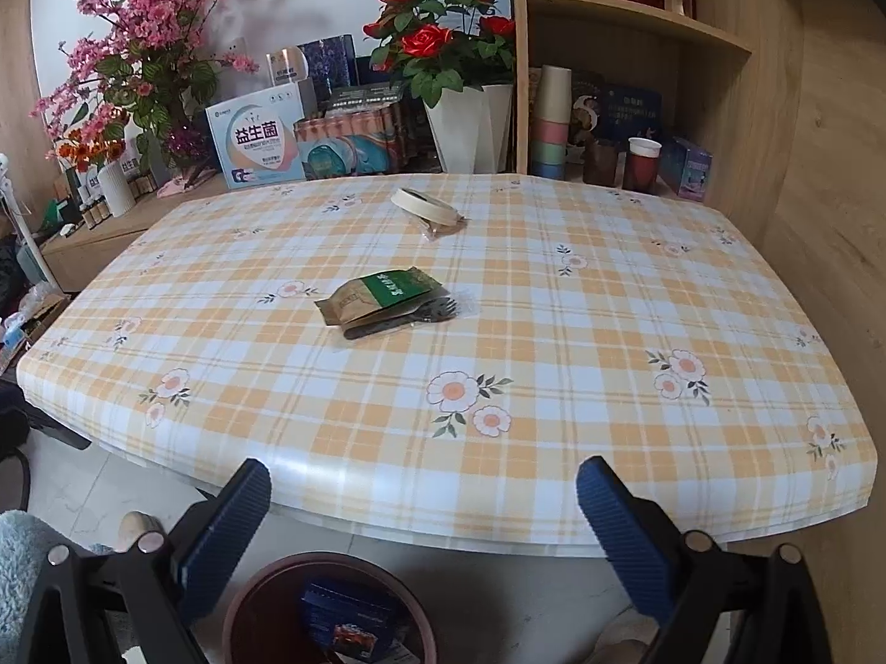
max dimension of the green packet at (381, 295) - 11.2 cm
the tape roll at (423, 206)/the green packet at (381, 295) closer to camera - the green packet
